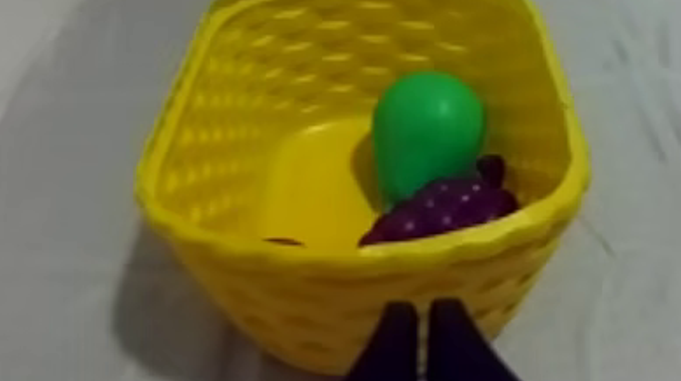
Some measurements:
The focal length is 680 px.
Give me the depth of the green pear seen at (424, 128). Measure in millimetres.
357 mm, roughly.
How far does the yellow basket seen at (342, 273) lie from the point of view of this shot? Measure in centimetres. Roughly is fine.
23 cm or so.
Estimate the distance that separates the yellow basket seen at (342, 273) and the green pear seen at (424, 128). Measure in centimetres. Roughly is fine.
The distance is about 15 cm.
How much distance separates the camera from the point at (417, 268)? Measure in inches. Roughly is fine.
Close to 9 in.
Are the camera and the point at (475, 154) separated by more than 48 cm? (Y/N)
N
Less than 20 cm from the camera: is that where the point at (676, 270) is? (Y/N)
N
